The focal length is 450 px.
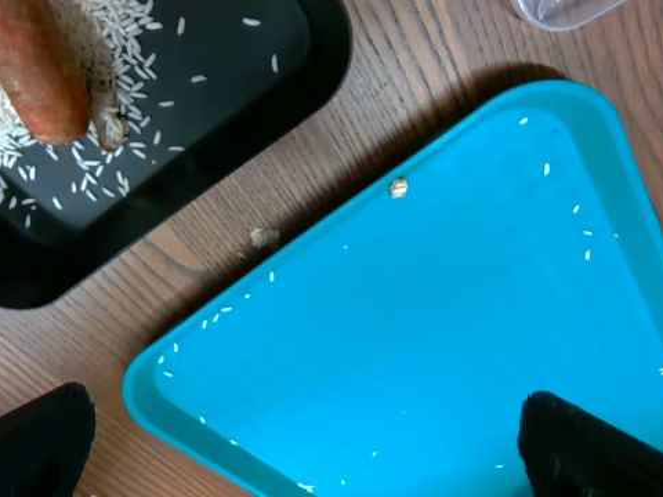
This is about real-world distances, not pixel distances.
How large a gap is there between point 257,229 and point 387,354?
11.7 cm

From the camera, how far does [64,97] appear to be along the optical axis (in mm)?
157

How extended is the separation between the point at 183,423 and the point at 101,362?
6.5cm

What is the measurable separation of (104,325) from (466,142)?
0.706ft

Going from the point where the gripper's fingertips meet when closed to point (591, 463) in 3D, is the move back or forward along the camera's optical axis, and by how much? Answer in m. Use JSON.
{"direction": "back", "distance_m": 0.020}

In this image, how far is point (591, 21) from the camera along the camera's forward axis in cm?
20.4

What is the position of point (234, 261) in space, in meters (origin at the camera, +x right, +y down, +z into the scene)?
(-0.052, 0.007, 0.238)

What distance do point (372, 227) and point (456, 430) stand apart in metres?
0.188

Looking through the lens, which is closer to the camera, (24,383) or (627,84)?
(627,84)

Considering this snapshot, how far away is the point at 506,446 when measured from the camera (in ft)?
1.156

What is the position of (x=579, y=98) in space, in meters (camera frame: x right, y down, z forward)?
(0.108, -0.066, 0.201)

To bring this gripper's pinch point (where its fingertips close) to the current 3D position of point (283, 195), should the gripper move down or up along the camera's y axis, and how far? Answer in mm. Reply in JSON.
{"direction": "up", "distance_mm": 61}

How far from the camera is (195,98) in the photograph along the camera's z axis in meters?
0.189

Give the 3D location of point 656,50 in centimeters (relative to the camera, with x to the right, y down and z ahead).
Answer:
(15.1, -9.2, 21.5)

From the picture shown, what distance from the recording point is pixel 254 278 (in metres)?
0.232

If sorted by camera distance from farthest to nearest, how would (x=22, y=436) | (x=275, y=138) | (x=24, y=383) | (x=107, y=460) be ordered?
1. (x=107, y=460)
2. (x=24, y=383)
3. (x=275, y=138)
4. (x=22, y=436)

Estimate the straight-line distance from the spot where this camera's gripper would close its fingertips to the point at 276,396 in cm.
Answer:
20.4

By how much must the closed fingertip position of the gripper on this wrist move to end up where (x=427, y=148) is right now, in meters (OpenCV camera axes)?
(0.049, -0.079, 0.109)

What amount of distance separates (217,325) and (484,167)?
0.542 feet

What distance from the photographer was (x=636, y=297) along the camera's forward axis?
0.952 ft

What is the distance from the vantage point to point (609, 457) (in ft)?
0.232

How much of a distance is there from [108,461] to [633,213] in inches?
14.21

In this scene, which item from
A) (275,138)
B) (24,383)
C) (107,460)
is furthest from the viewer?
(107,460)

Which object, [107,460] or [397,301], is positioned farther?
[107,460]

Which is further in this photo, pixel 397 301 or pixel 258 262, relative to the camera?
pixel 397 301

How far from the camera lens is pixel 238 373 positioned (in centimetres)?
27.2

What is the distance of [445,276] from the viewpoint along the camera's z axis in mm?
258
